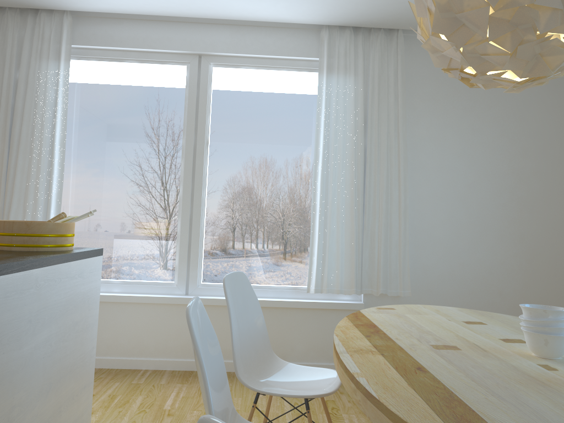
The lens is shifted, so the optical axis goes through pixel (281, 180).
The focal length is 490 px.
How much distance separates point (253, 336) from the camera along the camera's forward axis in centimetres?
222

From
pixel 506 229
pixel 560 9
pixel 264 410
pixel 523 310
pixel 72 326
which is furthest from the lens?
pixel 506 229

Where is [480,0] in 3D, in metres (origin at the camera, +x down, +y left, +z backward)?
(-0.51, -0.56, -1.39)

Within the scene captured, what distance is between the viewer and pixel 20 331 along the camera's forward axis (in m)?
1.80

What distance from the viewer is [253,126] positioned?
13.0ft

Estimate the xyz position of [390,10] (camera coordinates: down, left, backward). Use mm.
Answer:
(-1241, -791, -3547)

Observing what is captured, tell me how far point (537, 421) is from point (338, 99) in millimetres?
3023

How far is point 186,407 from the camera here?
293cm

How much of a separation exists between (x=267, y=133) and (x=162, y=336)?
1768mm

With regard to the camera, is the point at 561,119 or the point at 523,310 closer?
the point at 523,310

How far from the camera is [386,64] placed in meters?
3.89

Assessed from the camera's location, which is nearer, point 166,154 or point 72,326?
point 72,326

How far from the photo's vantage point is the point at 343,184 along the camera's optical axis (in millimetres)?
3749

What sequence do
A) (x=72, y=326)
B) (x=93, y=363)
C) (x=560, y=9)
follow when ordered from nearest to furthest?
(x=560, y=9) < (x=72, y=326) < (x=93, y=363)

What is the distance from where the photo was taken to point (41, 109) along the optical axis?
3712 mm

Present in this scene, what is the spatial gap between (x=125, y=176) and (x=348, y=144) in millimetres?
1778

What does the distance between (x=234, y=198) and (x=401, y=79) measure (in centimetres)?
163

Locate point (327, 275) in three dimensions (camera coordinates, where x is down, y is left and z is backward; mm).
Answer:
(707, -344, -3650)

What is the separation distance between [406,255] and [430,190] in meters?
0.56

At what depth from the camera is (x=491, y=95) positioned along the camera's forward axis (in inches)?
156

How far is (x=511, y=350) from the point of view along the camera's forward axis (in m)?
1.65

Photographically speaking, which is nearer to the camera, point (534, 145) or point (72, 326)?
point (72, 326)

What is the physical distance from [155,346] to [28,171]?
163cm
